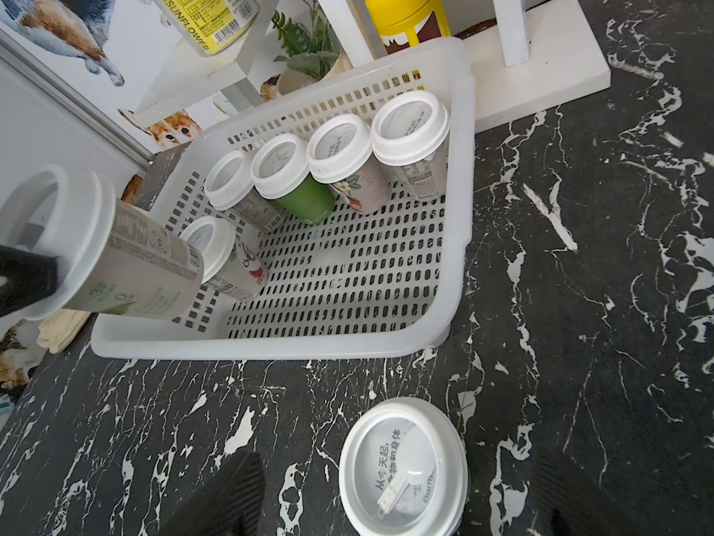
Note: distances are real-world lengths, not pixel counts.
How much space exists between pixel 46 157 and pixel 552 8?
2.858ft

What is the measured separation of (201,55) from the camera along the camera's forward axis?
404mm

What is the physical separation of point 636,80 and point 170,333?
0.515 meters

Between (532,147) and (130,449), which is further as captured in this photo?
(130,449)

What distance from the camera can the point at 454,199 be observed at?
21.3 cm

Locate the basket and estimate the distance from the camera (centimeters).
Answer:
(461, 217), 20.4 centimeters

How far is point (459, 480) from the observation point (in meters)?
0.177

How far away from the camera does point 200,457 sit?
0.366 metres

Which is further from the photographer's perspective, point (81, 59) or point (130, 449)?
point (81, 59)

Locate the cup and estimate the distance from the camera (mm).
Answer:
(125, 261), 217 mm

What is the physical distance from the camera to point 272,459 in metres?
0.321

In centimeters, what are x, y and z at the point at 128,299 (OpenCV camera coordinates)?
(-13.2, 1.7, 22.8)

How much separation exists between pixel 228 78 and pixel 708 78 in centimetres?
43.7

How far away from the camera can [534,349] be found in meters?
0.249

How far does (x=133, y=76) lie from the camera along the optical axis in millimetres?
708

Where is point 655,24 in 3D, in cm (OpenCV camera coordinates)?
(29.9, -22.8, 32.1)

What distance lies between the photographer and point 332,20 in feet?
1.194

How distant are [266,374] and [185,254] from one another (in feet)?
0.518

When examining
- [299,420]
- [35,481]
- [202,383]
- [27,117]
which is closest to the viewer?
[299,420]
